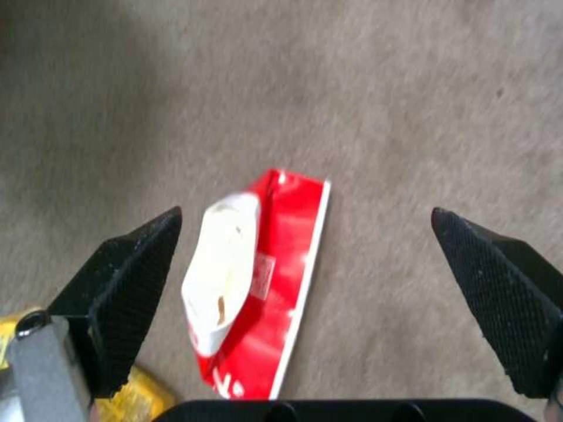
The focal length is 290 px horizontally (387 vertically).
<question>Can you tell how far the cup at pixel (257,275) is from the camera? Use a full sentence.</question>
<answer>Looking through the camera, the cup at pixel (257,275) is about 0.284 metres away.</answer>
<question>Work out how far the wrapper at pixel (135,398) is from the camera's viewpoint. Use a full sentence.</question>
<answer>Measured from the camera, the wrapper at pixel (135,398) is 0.249 metres away.</answer>
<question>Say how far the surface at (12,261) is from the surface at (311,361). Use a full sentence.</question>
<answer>The distance from the surface at (12,261) to the surface at (311,361) is 0.313 metres.</answer>
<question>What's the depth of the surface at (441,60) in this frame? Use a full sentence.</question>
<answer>Along the camera's viewing axis, the surface at (441,60) is 0.337 metres out.</answer>
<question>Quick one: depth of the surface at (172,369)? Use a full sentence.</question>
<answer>From the lens, the surface at (172,369) is about 0.268 metres away.</answer>
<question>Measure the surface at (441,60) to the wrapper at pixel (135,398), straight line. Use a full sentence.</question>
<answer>distance from the surface at (441,60) to the wrapper at pixel (135,398) is roughly 0.424 metres</answer>
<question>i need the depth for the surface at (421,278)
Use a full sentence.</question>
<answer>Along the camera's viewing axis, the surface at (421,278) is 0.283 metres out.</answer>
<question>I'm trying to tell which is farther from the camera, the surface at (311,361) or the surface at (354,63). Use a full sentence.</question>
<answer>Comparing the surface at (354,63) and the surface at (311,361), the more distant object is the surface at (354,63).</answer>
